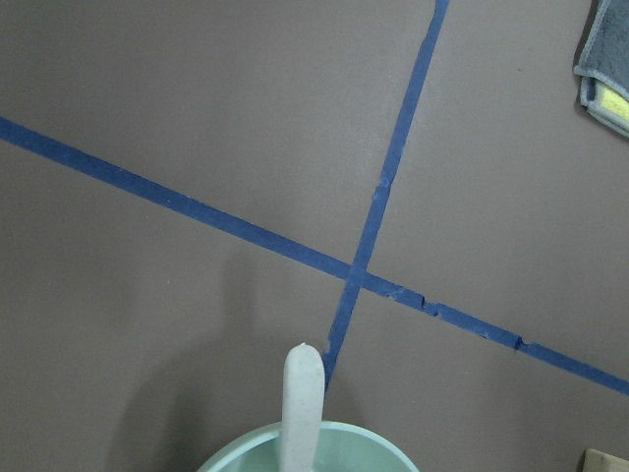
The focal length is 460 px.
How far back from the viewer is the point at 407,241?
285 mm

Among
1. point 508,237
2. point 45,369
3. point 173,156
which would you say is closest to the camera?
point 45,369

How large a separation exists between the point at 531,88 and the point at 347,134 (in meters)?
0.154

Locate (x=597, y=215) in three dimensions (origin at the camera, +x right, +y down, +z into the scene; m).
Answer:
(0.211, -0.017, 0.342)

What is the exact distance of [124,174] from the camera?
0.766 ft

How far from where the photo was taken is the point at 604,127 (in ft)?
1.160

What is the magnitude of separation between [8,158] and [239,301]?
13.1cm

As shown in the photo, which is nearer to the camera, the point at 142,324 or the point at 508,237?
the point at 142,324

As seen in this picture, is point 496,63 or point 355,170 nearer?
point 355,170

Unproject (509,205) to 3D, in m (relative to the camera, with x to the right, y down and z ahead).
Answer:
(0.134, -0.023, 0.315)

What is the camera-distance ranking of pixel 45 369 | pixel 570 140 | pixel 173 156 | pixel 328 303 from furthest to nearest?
pixel 570 140, pixel 328 303, pixel 173 156, pixel 45 369

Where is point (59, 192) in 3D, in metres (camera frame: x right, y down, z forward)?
(-0.125, -0.023, 0.223)

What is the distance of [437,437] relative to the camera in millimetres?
280

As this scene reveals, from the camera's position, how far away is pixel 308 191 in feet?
0.873

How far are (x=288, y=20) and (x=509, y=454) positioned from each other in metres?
0.307

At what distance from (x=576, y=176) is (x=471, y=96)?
0.342ft

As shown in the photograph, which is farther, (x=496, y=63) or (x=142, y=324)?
(x=496, y=63)

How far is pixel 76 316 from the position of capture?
0.221 meters

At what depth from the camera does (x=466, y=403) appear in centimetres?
28.9

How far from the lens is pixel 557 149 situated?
1.096 ft

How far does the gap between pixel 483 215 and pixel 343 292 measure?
0.372ft

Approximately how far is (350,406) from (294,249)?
9.6cm

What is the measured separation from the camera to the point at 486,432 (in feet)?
0.959
